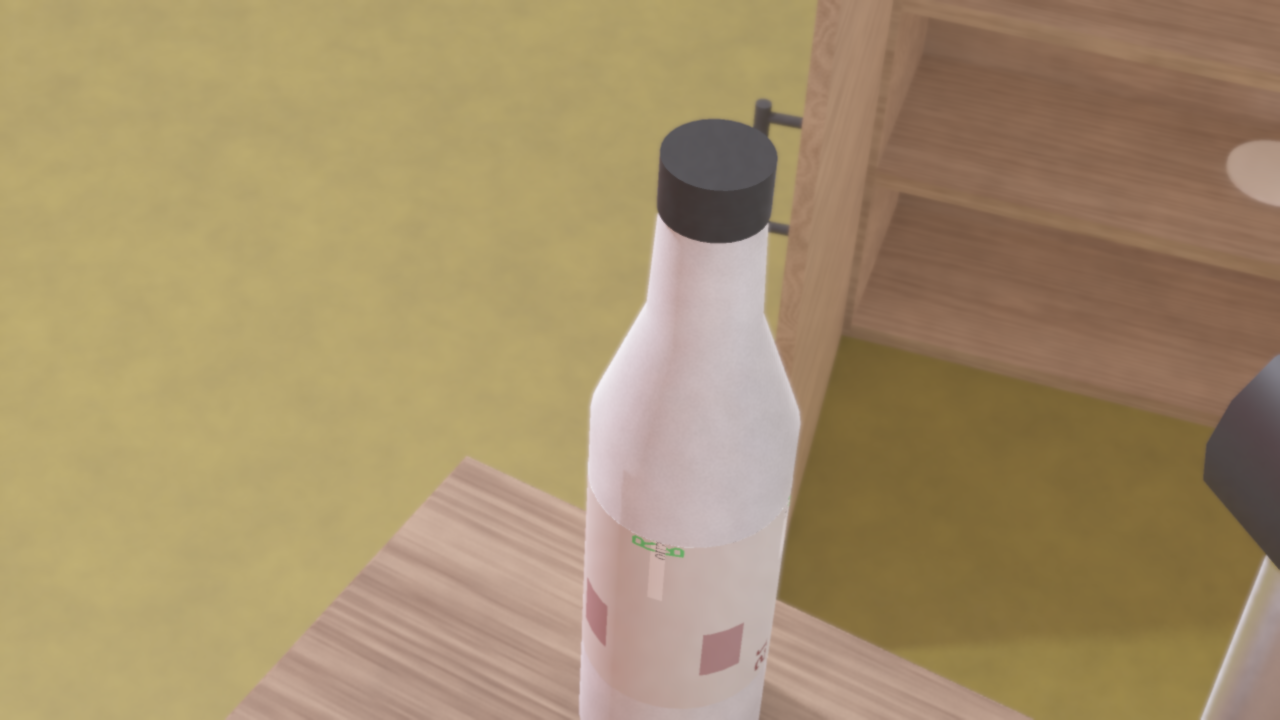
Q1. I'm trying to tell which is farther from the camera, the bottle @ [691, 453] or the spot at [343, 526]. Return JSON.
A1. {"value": "spot at [343, 526]"}

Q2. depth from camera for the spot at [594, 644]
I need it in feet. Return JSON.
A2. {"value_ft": 2.0}

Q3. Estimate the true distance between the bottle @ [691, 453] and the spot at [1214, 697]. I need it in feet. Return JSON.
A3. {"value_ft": 0.5}

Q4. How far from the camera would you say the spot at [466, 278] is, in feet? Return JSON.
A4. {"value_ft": 6.4}

